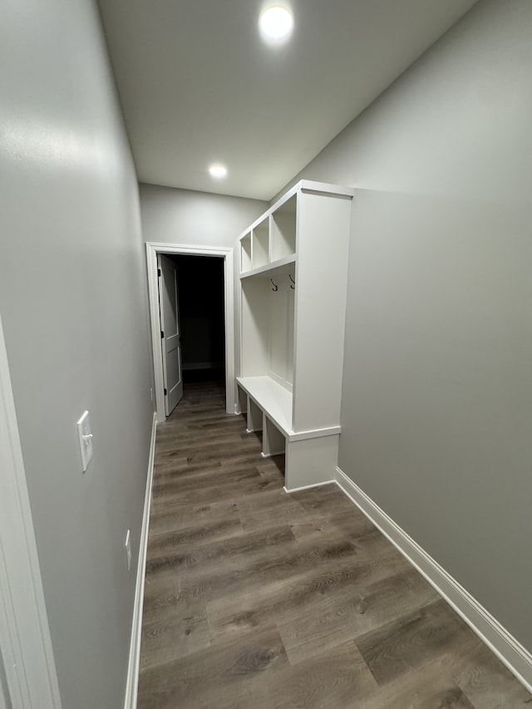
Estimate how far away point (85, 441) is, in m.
0.737
